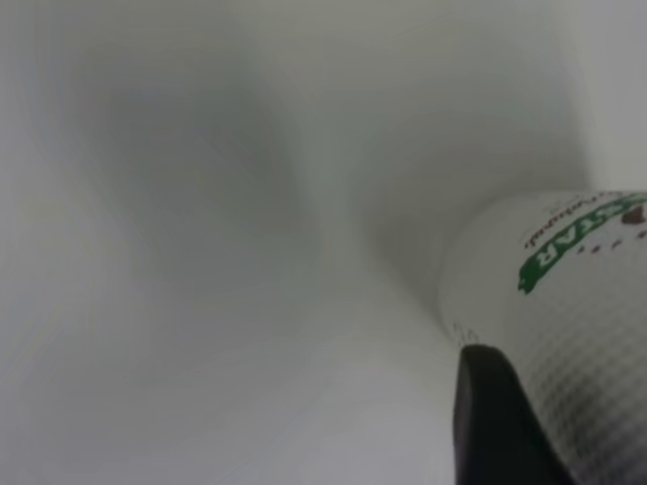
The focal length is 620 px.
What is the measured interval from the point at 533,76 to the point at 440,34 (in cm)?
3.5

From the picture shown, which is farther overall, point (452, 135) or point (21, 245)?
point (452, 135)

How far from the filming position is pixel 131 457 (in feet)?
0.654

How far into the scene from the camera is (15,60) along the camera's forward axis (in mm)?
172

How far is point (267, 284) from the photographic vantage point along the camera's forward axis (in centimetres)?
19.9

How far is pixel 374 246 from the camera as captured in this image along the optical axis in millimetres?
205

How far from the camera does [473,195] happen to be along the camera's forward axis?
0.210 m

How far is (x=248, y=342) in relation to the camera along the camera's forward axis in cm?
20.1

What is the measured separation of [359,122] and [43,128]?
0.092 m

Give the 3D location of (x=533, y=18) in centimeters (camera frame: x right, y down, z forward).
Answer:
(6.6, -7.5, 20.3)

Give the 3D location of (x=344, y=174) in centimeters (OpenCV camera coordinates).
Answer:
(0.4, -2.4, 19.8)

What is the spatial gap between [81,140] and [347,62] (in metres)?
0.082

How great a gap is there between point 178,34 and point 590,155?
0.142m

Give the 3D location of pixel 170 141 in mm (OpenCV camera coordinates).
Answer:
(-48, -32, 185)

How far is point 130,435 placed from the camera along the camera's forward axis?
0.198 meters

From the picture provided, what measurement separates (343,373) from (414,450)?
1.60 inches

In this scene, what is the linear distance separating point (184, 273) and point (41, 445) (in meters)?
0.068

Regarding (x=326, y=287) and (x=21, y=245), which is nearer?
(x=21, y=245)

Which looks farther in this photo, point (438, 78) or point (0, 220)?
point (438, 78)

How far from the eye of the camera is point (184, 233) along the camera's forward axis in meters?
0.191

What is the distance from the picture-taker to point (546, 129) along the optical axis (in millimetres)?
211
